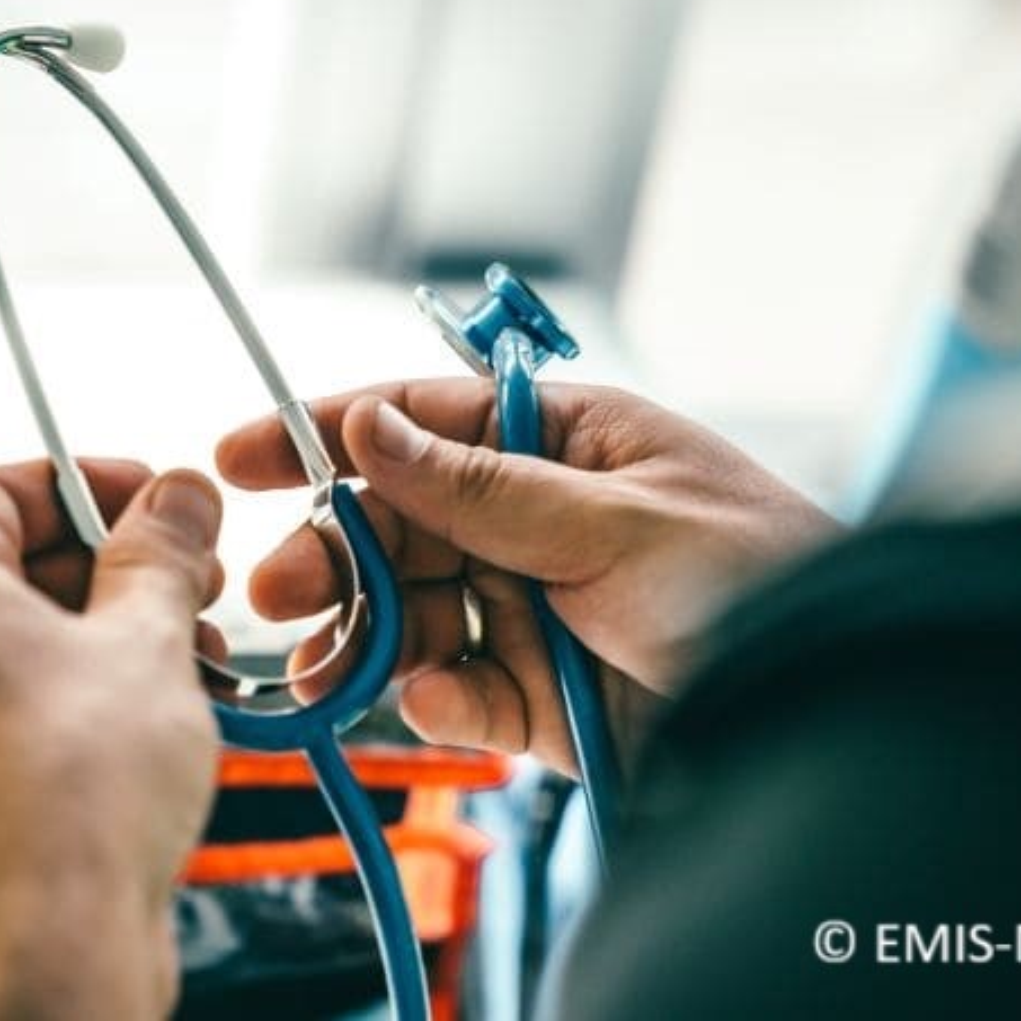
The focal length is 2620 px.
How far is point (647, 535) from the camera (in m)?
0.643
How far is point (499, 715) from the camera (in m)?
0.674
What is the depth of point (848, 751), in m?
0.415
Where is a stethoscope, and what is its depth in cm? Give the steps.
Pixel: (336, 512)
Edges: (32, 32), (600, 850)
Size in the image = sqrt((600 - 32)^2 + (850 - 32)^2) = 996 px
Real size: about 23.0 cm
Depth = focal length * real size / size in the image = 2620 * 23.0 / 996 = 60.5 cm
